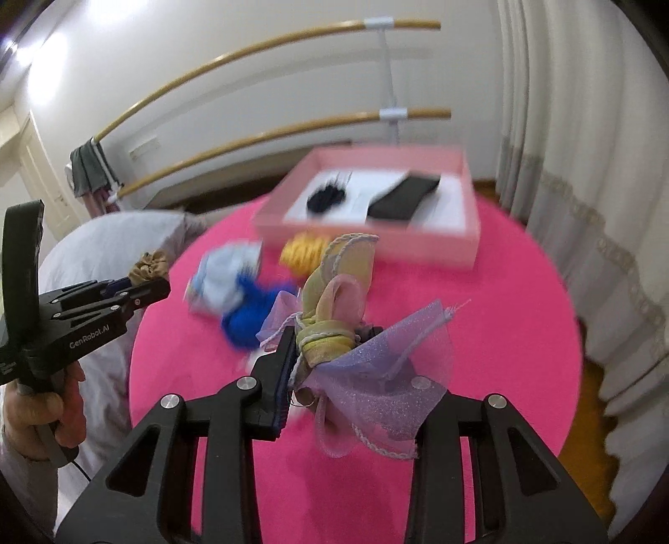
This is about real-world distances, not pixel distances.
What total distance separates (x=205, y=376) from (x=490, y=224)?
394 mm

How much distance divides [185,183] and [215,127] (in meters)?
0.44

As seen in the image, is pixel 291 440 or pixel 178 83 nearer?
pixel 291 440

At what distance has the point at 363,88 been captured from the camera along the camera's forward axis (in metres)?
1.12

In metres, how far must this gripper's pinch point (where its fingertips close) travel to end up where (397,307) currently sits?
0.13

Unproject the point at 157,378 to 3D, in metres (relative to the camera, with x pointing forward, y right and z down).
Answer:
(0.236, -0.208, 0.128)

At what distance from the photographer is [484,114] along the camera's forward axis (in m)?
1.13

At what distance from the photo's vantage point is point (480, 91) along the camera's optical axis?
1025mm

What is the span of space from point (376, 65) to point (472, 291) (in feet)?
4.37

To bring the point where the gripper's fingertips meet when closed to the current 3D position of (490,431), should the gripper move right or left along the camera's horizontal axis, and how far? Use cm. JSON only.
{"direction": "right", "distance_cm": 4.3}

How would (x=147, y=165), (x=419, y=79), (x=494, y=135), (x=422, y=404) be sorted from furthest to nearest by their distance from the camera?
(x=147, y=165) > (x=494, y=135) > (x=419, y=79) > (x=422, y=404)

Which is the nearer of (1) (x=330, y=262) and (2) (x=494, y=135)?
(1) (x=330, y=262)

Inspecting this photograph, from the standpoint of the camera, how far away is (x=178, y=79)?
83.8 cm

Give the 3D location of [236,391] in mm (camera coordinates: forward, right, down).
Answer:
(71, -30, 38)

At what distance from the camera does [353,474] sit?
0.15m

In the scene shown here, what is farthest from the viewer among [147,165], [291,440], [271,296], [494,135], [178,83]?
[147,165]

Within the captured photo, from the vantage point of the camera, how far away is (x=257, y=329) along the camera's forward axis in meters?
0.22

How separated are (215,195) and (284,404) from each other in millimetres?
1468

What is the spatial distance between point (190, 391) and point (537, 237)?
1493 mm

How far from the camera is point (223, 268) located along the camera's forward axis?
0.781 feet

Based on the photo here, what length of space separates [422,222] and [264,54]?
4.364 ft

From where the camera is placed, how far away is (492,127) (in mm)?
1180

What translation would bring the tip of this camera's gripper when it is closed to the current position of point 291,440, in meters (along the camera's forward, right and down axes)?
(0.048, -0.035, 0.103)

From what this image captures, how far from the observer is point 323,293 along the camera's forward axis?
11.0 centimetres

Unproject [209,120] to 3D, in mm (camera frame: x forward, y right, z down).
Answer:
(1238, -741, -902)

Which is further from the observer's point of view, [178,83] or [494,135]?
[494,135]

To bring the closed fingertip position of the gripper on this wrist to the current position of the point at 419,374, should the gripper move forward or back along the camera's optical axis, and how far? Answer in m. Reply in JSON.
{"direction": "back", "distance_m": 0.062}
